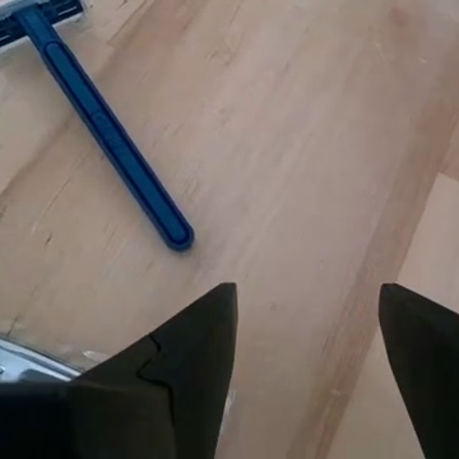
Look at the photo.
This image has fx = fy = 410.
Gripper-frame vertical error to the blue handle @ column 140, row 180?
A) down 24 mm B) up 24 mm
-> B
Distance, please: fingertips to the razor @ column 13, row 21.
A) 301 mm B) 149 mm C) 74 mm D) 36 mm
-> B
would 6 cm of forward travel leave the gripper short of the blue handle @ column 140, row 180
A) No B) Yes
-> A
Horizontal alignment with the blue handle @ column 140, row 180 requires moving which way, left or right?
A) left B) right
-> A
